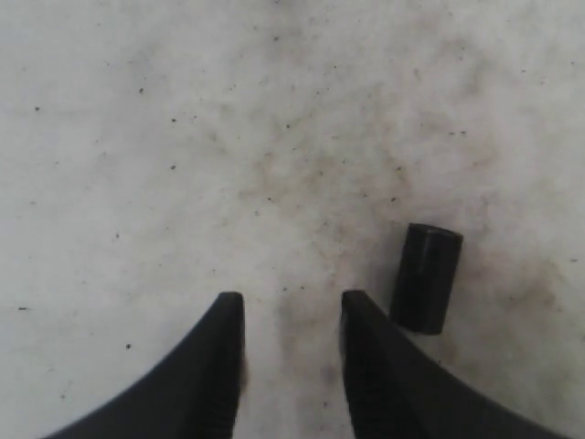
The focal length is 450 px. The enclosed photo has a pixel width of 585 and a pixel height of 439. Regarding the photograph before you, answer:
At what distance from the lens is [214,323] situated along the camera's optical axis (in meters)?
0.096

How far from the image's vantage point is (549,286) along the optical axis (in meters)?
0.154

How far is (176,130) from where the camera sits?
169mm

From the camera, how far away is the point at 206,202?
16.8 centimetres

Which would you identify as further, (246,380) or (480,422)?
(246,380)

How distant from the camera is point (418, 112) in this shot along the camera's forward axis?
15.7 cm

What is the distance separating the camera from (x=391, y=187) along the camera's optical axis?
159mm

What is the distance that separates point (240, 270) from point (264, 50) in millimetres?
81

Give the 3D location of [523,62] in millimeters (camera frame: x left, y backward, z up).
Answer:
(-77, -152, 45)

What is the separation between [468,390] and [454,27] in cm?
12.4

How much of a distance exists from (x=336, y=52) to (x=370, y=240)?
6.8cm

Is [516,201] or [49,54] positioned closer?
[516,201]

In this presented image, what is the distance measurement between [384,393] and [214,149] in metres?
0.113

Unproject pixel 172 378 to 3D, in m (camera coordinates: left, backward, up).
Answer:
(0.020, -0.076, -0.030)

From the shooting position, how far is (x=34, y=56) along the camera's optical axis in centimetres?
17.5

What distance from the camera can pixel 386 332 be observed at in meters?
0.093

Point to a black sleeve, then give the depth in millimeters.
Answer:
(427, 277), 144 millimeters
